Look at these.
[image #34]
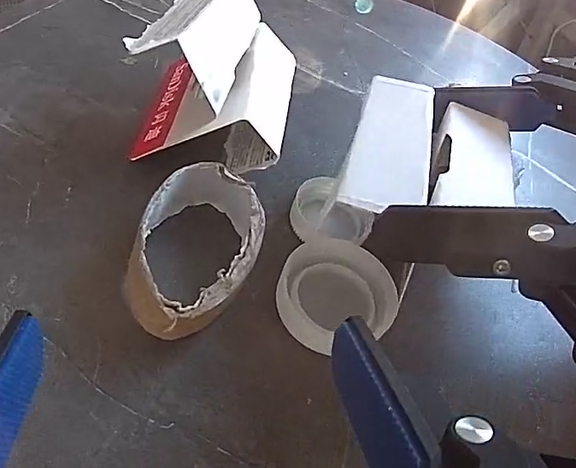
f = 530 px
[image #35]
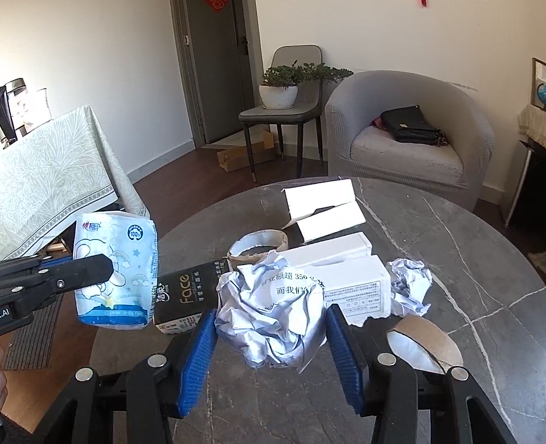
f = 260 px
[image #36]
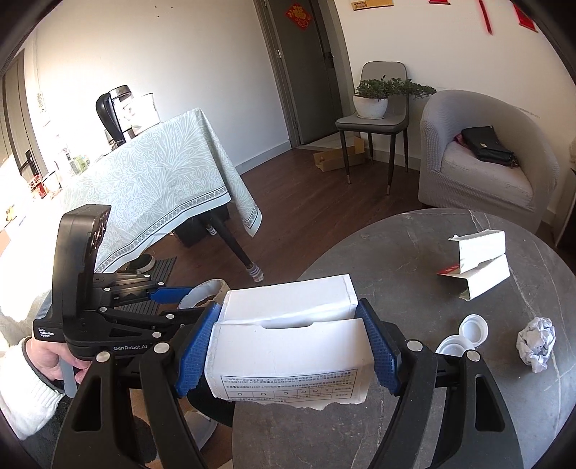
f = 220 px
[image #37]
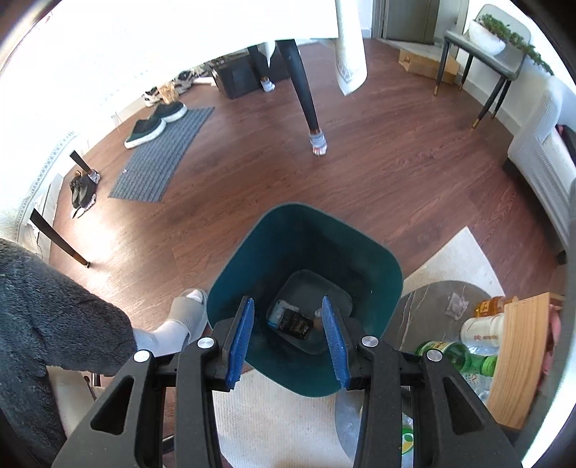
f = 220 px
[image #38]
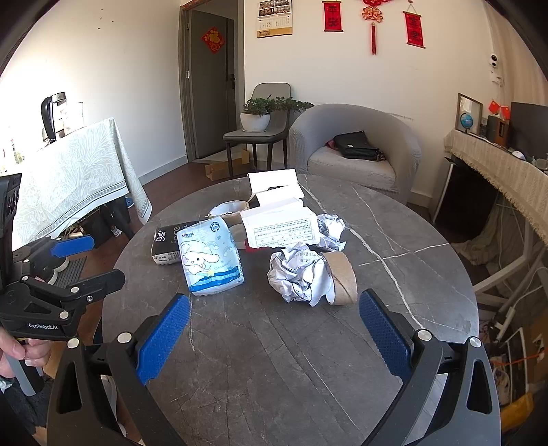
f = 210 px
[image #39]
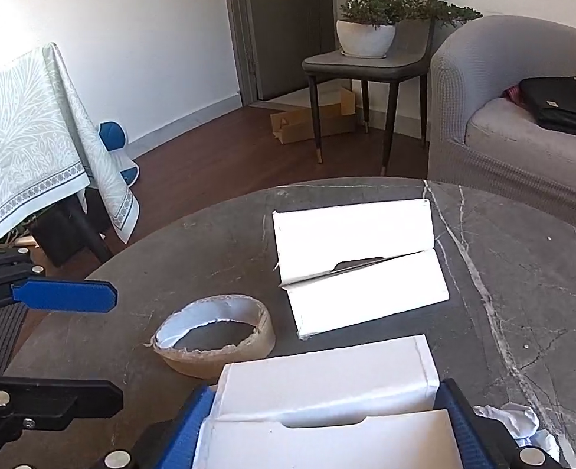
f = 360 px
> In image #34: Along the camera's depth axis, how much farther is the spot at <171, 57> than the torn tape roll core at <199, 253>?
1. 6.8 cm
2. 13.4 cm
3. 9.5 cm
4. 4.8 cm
1.
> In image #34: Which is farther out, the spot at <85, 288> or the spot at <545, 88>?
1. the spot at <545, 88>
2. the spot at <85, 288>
1.
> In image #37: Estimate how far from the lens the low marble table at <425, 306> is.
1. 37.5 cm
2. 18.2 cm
1.
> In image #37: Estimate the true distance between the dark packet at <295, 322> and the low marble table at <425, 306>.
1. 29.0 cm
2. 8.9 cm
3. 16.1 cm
1.
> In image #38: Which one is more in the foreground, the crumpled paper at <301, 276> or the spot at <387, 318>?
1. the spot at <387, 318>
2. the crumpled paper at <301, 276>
1.
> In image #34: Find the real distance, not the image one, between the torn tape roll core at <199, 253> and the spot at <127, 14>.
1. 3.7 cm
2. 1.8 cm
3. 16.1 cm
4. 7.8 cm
3.
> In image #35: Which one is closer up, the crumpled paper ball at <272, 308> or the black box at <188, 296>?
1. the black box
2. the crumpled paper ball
2.
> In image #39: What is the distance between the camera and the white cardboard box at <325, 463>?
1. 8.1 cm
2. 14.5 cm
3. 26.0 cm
1.
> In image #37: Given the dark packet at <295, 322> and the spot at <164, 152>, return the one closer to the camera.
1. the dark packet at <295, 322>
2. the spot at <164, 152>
1.
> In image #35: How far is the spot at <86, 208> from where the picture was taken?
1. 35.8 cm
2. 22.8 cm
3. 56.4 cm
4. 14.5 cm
3.
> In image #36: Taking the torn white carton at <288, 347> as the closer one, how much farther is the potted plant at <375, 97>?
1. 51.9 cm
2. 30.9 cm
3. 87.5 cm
3.
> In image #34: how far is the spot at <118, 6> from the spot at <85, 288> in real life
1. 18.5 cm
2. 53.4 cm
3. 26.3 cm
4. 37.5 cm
1.
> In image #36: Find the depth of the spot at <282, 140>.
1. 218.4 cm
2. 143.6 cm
1.
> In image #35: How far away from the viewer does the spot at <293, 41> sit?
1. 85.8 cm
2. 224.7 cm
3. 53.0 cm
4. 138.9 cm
4.
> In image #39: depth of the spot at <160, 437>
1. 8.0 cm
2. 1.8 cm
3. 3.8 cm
1.
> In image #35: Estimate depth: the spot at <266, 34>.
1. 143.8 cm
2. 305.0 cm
1.
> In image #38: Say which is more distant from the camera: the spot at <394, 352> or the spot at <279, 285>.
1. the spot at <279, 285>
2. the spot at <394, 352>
1.
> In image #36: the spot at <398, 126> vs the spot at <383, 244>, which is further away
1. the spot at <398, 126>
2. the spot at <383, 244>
1.
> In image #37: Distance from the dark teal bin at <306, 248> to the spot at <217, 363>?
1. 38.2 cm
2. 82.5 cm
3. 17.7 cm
1.
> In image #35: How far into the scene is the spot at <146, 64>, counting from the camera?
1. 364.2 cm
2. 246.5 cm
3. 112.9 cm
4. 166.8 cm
4.
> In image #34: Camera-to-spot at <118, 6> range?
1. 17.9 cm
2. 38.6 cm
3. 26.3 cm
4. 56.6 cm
3.
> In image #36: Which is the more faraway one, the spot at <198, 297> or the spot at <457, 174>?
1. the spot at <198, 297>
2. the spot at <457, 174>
2.
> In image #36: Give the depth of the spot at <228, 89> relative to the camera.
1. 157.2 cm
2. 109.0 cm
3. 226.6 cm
1.
